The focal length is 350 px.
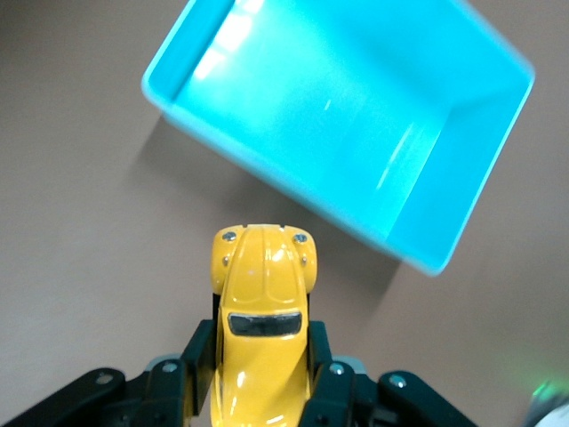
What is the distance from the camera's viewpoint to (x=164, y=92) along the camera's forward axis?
1.004ft

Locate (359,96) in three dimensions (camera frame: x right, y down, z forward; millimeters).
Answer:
(88, -143, 416)

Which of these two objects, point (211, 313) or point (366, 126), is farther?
point (366, 126)

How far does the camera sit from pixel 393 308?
17.57 inches

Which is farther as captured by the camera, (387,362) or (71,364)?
(387,362)

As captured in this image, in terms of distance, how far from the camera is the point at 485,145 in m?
0.38

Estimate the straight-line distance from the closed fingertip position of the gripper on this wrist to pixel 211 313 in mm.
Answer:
229

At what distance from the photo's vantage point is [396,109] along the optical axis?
432 millimetres

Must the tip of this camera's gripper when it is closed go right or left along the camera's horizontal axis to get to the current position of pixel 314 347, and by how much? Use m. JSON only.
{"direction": "right", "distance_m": 0.021}

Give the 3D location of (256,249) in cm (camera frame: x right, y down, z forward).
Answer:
(-1.3, 1.5, 15.1)

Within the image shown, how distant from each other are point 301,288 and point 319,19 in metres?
0.36

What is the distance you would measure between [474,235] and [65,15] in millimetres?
543

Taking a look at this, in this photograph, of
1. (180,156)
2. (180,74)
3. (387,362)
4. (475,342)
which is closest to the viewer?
(180,74)

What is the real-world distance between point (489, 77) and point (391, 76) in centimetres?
10.9

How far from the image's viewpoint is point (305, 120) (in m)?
0.40

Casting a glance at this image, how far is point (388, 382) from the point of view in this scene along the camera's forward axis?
0.350 ft

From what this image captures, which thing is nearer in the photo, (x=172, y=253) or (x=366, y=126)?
(x=172, y=253)

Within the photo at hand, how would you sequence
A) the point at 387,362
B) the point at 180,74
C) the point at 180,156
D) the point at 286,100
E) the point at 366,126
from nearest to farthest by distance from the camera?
the point at 180,74
the point at 180,156
the point at 286,100
the point at 366,126
the point at 387,362

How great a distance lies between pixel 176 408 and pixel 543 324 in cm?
62.8

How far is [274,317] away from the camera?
0.469 ft

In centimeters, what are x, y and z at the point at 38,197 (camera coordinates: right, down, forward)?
(-23.4, -1.7, 32.1)

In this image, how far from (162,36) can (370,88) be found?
24.1 cm

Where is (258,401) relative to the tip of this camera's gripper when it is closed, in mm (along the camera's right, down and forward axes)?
(-1, 17, -23)

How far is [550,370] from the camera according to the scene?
0.54 m

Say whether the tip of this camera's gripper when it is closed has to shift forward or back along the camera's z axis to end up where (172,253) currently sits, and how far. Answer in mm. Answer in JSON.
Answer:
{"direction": "forward", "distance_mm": 196}

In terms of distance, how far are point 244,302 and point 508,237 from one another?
496 mm

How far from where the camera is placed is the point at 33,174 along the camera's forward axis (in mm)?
319
